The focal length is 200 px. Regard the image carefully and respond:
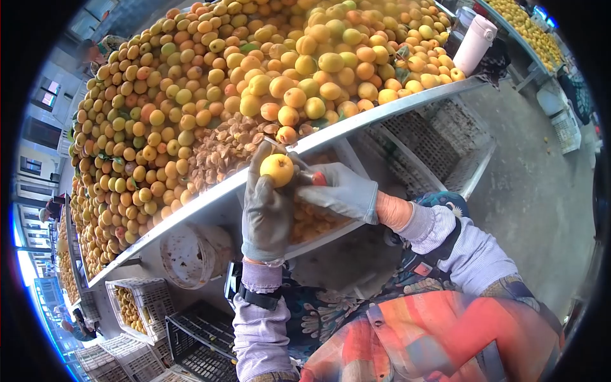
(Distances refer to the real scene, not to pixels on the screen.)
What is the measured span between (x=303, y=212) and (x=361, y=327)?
1.606ft

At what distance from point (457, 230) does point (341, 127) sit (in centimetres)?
26.0

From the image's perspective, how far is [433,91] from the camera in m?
0.313

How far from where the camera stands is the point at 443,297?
20.4cm

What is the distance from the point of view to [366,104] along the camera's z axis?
35.2cm

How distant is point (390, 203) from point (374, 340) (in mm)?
199

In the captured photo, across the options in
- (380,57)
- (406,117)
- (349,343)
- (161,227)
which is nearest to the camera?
(349,343)

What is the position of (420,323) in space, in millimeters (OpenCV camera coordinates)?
(160, 186, 209)

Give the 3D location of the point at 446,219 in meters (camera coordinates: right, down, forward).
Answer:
(0.194, 0.032, 0.231)

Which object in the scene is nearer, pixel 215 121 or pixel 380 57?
pixel 380 57

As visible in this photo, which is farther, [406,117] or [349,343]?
[406,117]

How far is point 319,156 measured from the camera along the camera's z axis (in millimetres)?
746

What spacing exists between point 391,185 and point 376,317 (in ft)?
2.063

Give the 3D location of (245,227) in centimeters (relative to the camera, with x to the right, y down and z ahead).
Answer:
(-8.8, 4.1, 25.3)

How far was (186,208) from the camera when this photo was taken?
368 millimetres

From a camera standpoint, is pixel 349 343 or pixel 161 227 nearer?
pixel 349 343

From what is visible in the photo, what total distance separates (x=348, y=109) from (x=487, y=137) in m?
0.597

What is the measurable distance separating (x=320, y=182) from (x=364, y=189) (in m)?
0.058

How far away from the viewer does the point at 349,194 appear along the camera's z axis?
0.805 ft

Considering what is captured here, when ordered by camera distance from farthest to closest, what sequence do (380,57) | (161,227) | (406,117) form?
(406,117), (161,227), (380,57)

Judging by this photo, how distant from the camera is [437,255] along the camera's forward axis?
0.251 m

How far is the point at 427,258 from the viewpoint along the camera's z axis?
0.842 feet

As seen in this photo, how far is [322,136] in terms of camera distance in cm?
33.5
